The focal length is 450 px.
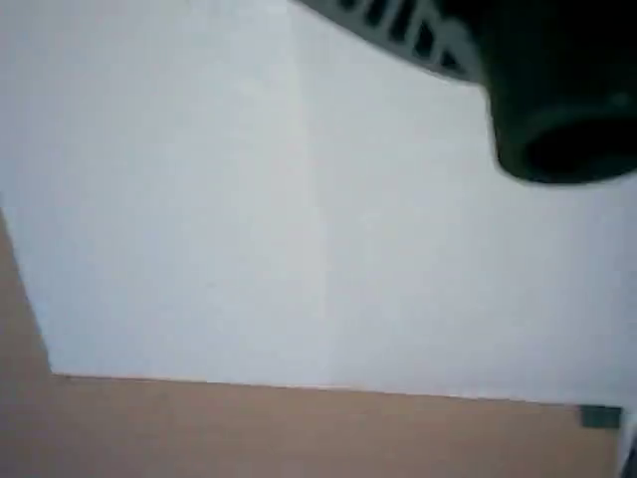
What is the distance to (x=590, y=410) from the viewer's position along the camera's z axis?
0.750 ft

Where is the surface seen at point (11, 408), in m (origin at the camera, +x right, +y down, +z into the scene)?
(-0.170, 0.091, 0.239)

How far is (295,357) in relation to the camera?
0.781 feet

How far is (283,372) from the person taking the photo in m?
0.240

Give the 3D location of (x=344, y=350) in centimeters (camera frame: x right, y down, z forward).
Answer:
(0.8, 5.8, 23.5)

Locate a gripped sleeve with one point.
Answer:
(562,110)

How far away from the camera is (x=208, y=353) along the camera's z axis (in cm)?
24.2

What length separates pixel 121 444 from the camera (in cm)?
23.0

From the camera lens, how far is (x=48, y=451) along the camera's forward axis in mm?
229

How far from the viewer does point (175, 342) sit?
243mm

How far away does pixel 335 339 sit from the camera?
0.233m
